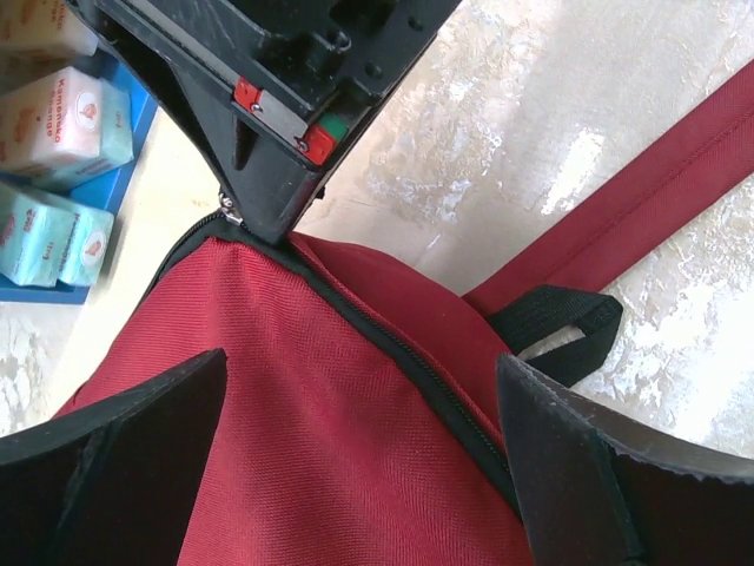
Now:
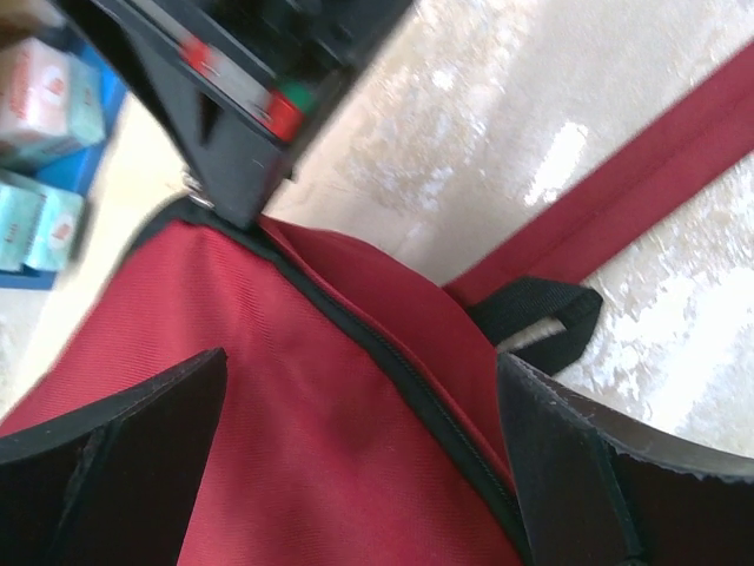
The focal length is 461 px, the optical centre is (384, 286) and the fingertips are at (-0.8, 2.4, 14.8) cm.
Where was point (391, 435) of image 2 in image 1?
[416, 439]
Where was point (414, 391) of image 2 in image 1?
[441, 398]
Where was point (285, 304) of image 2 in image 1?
[314, 315]
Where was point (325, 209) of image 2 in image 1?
[347, 222]
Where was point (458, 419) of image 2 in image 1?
[482, 424]
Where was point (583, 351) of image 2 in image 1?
[605, 360]
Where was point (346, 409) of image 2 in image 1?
[371, 414]
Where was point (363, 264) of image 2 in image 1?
[385, 275]
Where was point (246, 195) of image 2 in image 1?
[278, 212]
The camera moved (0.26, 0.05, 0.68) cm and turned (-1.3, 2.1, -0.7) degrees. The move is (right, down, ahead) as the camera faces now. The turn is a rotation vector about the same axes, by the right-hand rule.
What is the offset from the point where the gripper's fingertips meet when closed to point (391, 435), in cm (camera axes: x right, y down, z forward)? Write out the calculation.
Match in image 1: (416, 439)
Lens distortion: small
With the camera's turn undone = (416, 439) rotated by (1.3, -2.1, 0.7) degrees = (397, 427)
Parallax in y = 427 - 435 = -8 px, too small to triangulate
Estimated depth ≈ 15.2 cm
Right of the camera = (x - centre x) * depth / focal length = (391 - 384) * 15.2 / 461 = 0.2 cm
Down from the camera = (y - centre y) * depth / focal length = (435 - 286) * 15.2 / 461 = 4.9 cm
From the fingertips = (right, down, depth) - fingertips = (0.2, 4.9, 15.2) - (-0.8, 2.4, 14.8) = (1.0, 2.5, 0.4) cm
Is that point where the fingertips would close? no
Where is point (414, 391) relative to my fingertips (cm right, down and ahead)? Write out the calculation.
Match in image 1: (441, 398)
Lens distortion: small
With the camera's turn undone = (441, 398) rotated by (1.3, -2.1, 0.7) degrees = (422, 387)
Parallax in x = 422 - 414 = 8 px, too small to triangulate
Estimated depth ≈ 15.5 cm
Right of the camera = (x - centre x) * depth / focal length = (414 - 384) * 15.5 / 461 = 1.0 cm
Down from the camera = (y - centre y) * depth / focal length = (391 - 286) * 15.5 / 461 = 3.5 cm
From the fingertips = (right, down, depth) - fingertips = (1.0, 3.5, 15.5) - (-0.8, 2.4, 14.8) = (1.8, 1.1, 0.7) cm
Is that point where the fingertips would close? maybe
